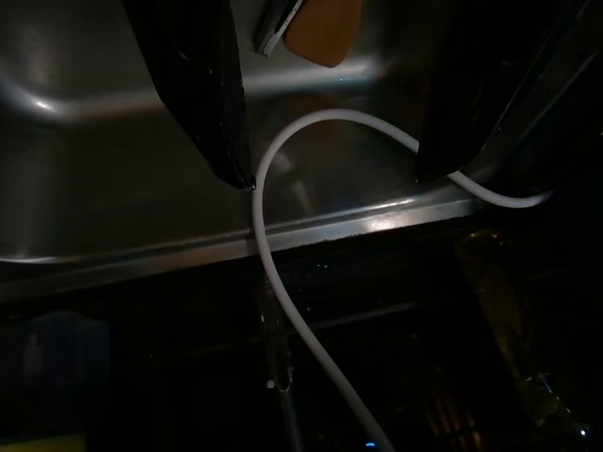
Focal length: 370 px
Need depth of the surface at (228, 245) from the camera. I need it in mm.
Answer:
374 mm
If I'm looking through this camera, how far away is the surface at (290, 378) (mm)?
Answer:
345 mm
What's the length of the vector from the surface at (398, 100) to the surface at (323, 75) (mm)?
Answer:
93 mm
